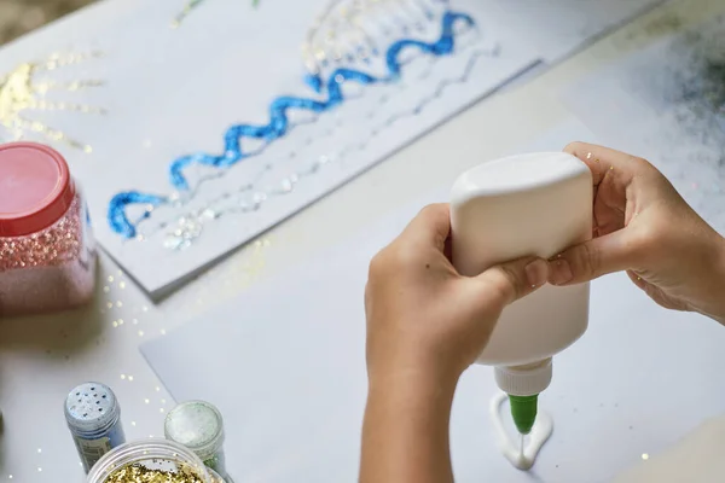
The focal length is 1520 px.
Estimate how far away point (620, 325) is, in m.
0.82
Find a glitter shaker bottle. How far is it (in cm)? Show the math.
Position in the image: (93, 422)
Opposite edges: (90, 383), (92, 466)
Apparent size = sqrt((92 - 90)^2 + (466 - 383)^2) = 83 px
Real size ≈ 4.1 cm
Depth = focal length * real size / apparent size = 1520 * 4.1 / 83 = 75.1 cm
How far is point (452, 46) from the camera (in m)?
0.95
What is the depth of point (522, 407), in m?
0.74
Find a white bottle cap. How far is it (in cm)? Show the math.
Position in the image: (525, 378)
Opposite edges: (496, 382), (550, 374)
Apparent size = sqrt((550 - 496)^2 + (382 - 374)^2) = 55 px
Real size ≈ 2.6 cm
Depth = focal length * real size / apparent size = 1520 * 2.6 / 55 = 71.9 cm
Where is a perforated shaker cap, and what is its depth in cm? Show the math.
Position in the image: (196, 428)
Opposite edges: (169, 412), (222, 443)
Apparent size = sqrt((222 - 169)^2 + (443 - 412)^2) = 61 px
Real size ≈ 3.1 cm
Depth = focal length * real size / apparent size = 1520 * 3.1 / 61 = 77.2 cm
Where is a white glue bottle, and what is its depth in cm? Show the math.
Position in the image: (518, 232)
Opposite edges: (521, 155), (528, 432)
Apparent size = sqrt((528 - 521)^2 + (432 - 155)^2) = 277 px
Real size ≈ 12.1 cm
Depth = focal length * real size / apparent size = 1520 * 12.1 / 277 = 66.4 cm
